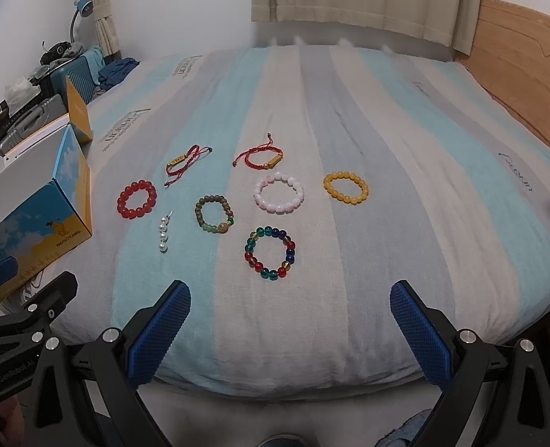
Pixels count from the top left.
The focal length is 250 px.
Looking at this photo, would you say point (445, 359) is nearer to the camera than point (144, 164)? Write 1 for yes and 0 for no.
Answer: 1
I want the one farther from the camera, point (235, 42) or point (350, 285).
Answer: point (235, 42)
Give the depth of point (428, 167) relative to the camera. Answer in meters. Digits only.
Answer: 0.380
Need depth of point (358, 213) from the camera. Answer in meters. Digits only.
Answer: 0.318
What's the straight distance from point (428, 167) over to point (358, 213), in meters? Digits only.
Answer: 0.199
